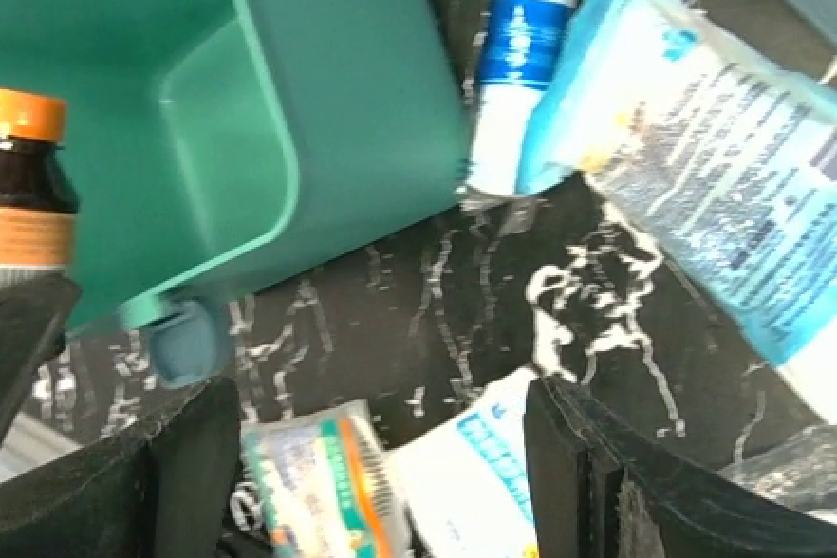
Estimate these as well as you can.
> If the right side of the image is trimmed away right up to the gripper, is the blue-white pouch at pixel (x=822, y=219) removed?
[A] yes [B] no
A
> If the picture were rotated 90 degrees to the right, would the bottle at pixel (x=12, y=194) sit above or below the blue-white pouch?
[A] below [B] above
B
> If the bottle at pixel (x=12, y=194) slid sideways at a constant speed, which way, right or left, would get it out of the photo later?
[A] left [B] right
B
